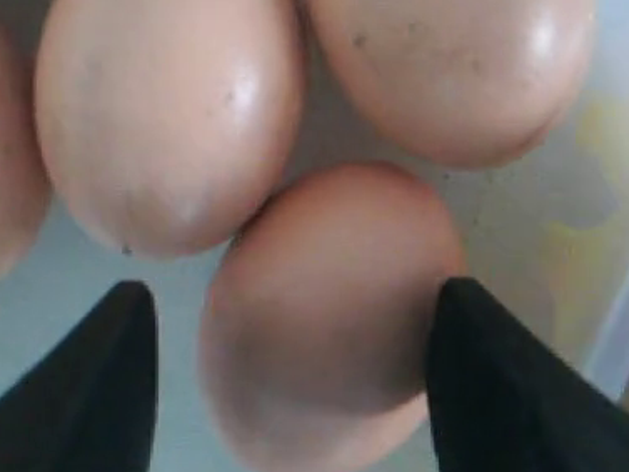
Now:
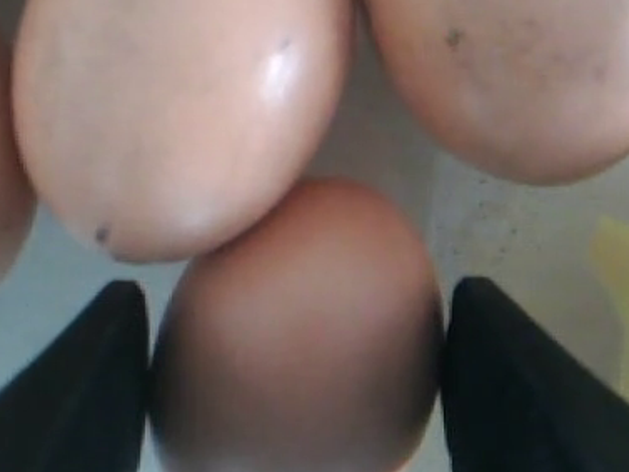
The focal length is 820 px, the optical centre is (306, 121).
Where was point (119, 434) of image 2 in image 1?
on the gripper
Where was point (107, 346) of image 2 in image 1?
on the gripper
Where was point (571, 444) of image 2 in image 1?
on the gripper
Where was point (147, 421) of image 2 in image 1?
on the gripper
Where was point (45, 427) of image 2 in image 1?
on the gripper
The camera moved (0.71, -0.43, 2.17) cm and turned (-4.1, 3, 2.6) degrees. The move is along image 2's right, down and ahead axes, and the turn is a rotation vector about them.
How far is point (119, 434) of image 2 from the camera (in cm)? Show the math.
Same point in image 1: it moves with the camera, so can't triangulate
Depth by eye ≈ 10.1 cm
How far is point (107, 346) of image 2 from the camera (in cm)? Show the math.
Same point in image 1: it moves with the camera, so can't triangulate
Depth by eye ≈ 9.6 cm
